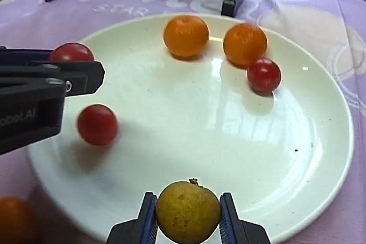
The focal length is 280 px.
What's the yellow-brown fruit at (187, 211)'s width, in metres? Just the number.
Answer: 0.027
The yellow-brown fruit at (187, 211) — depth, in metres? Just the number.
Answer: 0.105
